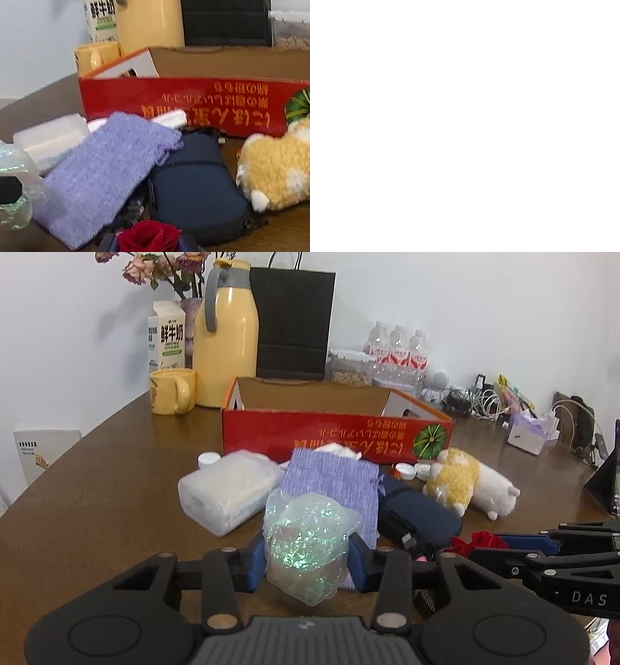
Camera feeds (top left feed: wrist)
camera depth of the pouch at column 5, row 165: 21 centimetres.
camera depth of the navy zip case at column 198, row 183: 24 centimetres.
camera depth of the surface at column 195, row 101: 36 centimetres.
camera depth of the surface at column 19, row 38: 114 centimetres.
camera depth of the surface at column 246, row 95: 34 centimetres.
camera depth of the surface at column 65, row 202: 27 centimetres.
